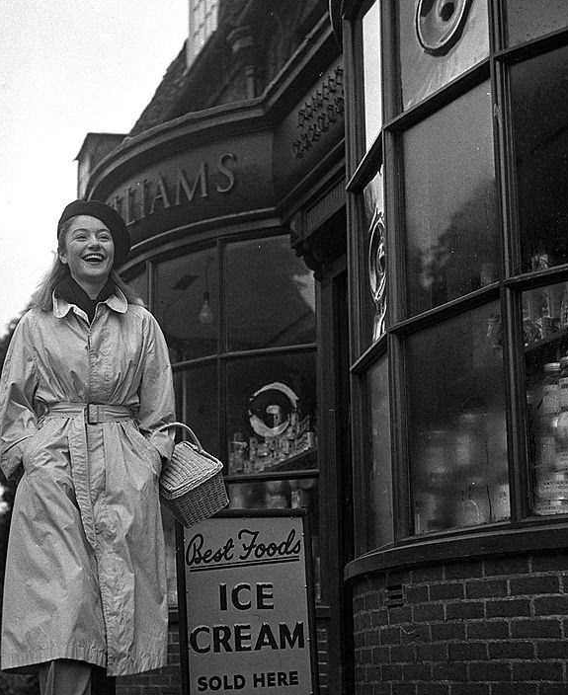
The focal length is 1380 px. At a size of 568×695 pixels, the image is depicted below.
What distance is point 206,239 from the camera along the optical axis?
10.3 metres

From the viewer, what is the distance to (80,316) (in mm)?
5553

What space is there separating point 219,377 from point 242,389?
0.71 feet

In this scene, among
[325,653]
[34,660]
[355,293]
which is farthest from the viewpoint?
[325,653]

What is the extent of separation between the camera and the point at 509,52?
526 centimetres

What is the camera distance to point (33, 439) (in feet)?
17.3

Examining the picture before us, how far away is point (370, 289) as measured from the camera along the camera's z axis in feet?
20.8

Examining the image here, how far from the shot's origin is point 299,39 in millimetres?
10454

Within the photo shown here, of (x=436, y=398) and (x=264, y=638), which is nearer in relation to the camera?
(x=436, y=398)

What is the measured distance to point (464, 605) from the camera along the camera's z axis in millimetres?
4906

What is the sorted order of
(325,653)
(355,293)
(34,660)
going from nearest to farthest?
(34,660), (355,293), (325,653)

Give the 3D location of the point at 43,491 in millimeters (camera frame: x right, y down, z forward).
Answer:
(-895, 536, 5118)

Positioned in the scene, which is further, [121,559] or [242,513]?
[242,513]

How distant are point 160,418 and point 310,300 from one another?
416 centimetres

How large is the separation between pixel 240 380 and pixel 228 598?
133 inches

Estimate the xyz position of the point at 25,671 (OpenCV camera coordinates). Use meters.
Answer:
(-0.98, 1.23, 5.19)

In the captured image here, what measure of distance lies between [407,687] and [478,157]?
2.04 metres

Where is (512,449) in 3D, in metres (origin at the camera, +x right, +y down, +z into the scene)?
(0.81, 0.36, 4.90)

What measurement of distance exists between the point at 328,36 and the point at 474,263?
360 cm

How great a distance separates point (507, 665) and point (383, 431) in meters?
1.52

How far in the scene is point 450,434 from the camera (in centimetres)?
535

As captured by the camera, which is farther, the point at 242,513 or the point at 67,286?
the point at 242,513

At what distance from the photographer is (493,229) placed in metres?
5.20
